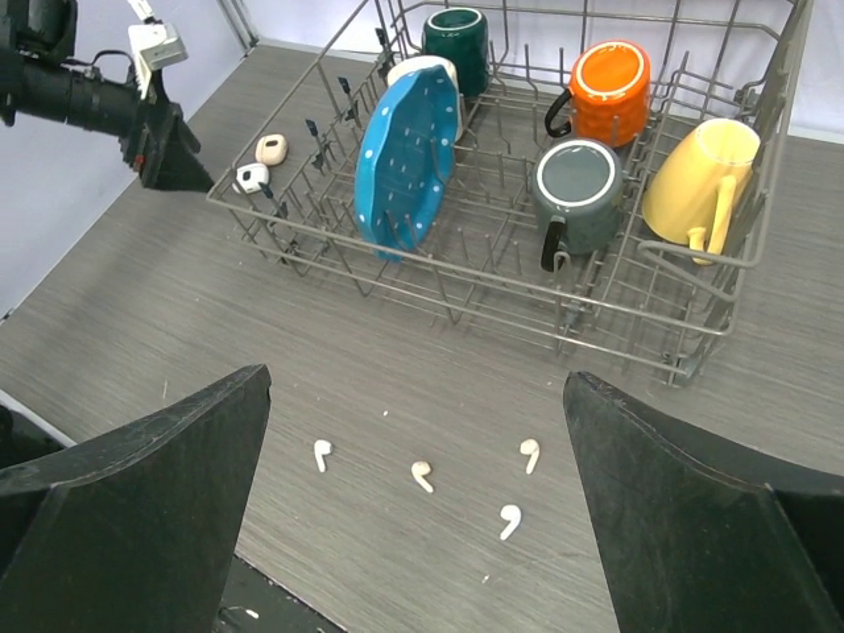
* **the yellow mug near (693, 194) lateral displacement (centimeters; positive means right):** 25
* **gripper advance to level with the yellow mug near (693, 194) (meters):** 0.30
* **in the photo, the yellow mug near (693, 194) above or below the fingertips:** above
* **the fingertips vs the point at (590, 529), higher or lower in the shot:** higher
